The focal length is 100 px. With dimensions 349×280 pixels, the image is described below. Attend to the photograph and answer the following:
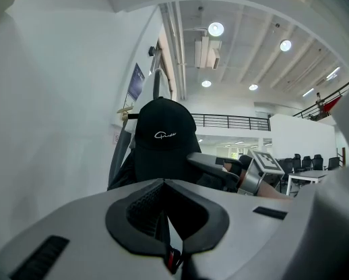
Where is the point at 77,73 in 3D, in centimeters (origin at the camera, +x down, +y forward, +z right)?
(-41.1, 38.7, -60.2)

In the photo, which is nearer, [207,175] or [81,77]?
[207,175]

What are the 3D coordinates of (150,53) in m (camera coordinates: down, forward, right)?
(-1.455, 1.340, -0.373)

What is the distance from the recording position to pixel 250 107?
5.710m

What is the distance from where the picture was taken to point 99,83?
595 millimetres

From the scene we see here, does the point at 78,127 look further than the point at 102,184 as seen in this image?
No

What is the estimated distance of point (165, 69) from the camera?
375.1cm

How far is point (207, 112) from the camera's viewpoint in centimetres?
590.4

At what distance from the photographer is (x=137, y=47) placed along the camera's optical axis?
968 mm

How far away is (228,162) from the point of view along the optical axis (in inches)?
7.53

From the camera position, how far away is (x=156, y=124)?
0.235m

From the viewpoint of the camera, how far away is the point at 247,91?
18.816 feet

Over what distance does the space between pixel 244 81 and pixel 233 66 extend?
1583 mm

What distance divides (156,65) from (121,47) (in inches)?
88.57

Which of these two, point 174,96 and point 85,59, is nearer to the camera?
point 85,59

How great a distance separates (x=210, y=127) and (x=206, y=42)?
13.994ft

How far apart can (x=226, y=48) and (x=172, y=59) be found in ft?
8.767
